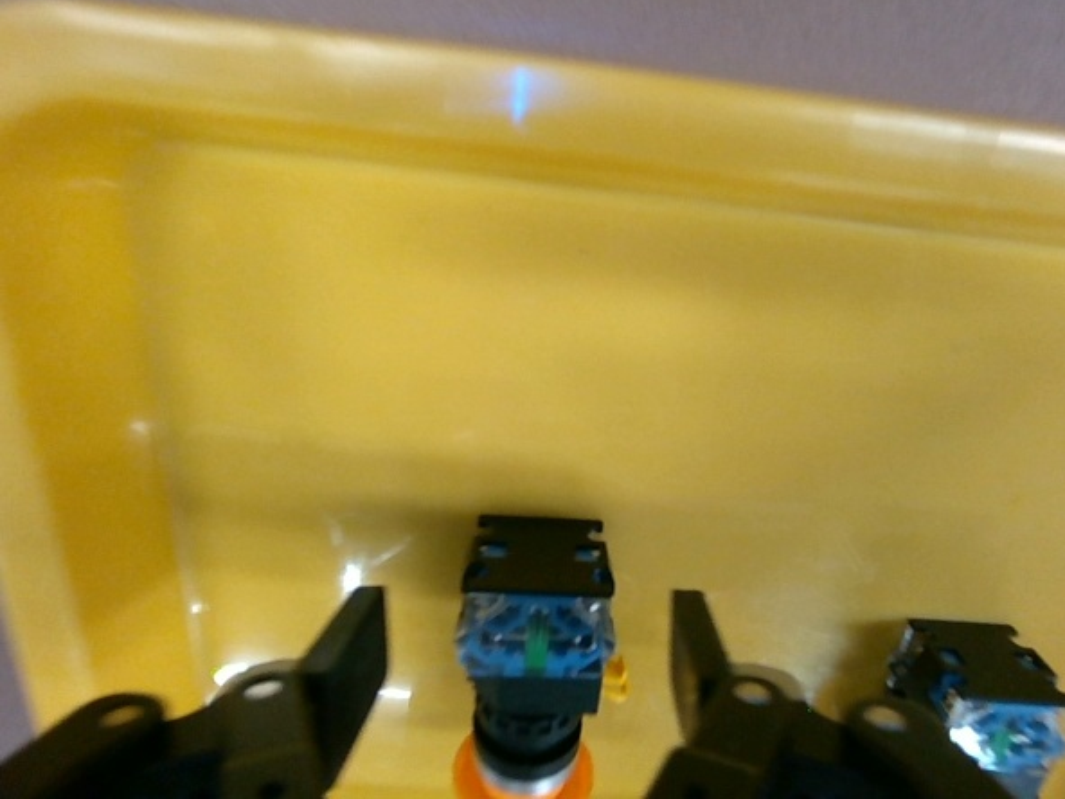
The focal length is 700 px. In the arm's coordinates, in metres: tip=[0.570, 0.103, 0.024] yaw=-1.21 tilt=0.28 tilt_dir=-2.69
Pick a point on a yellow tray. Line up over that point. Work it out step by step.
Yellow tray: pixel (540, 296)
Going straight down, the gripper lands at: (534, 623)
Gap right in the picture ≈ 0.004 m
Gap up in the picture ≈ 0.072 m
Picture right, in the arm's axes = (cos(yaw), sin(yaw)) = (cos(-1.21), sin(-1.21)) = (0.353, -0.936)
Picture up, in the arm's axes = (-sin(yaw), cos(yaw)) = (0.936, 0.353)
Move = gap right * picture right + gap up * picture up = 0.004 * (0.353, -0.936) + 0.072 * (0.936, 0.353) = (0.069, 0.022) m
Target = tip + move = (0.570, 0.103) + (0.069, 0.022) = (0.639, 0.125) m
Length of the move = sqrt(0.069^2 + 0.022^2) = 0.072 m
Lined up to begin with (within 0.02 m)? 0.072 >= 0.02, so no
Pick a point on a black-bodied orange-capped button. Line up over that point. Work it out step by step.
Black-bodied orange-capped button: pixel (536, 628)
Going straight down, the gripper lands at: (534, 623)
Gap right in the picture ≈ 0.001 m
Gap up in the picture ≈ 0.002 m
Picture right, in the arm's axes = (cos(yaw), sin(yaw)) = (cos(-1.21), sin(-1.21)) = (0.353, -0.936)
Picture up, in the arm's axes = (-sin(yaw), cos(yaw)) = (0.936, 0.353)
Move = gap right * picture right + gap up * picture up = 0.001 * (0.353, -0.936) + 0.002 * (0.936, 0.353) = (0.002, 0.000) m
Target = tip + move = (0.570, 0.103) + (0.002, 0.000) = (0.572, 0.103) m
Length of the move = sqrt(0.002^2 + 0.000^2) = 0.002 m
Lined up to begin with (within 0.02 m)? 0.002 < 0.02, so yes
